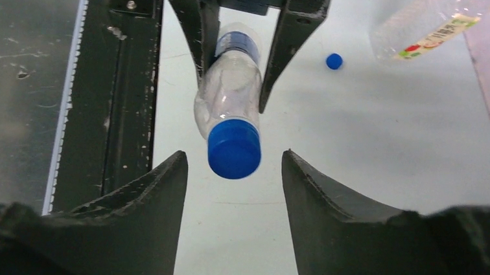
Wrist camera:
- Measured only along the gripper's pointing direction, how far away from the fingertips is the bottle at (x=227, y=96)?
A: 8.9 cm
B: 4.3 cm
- B
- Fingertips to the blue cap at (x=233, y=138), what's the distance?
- 1.1 cm
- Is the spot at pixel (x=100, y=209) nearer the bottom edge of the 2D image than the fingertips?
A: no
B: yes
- B
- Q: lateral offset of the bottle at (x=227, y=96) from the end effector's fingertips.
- left: 0.4 cm
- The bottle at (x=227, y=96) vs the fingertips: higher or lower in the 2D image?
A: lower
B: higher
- B
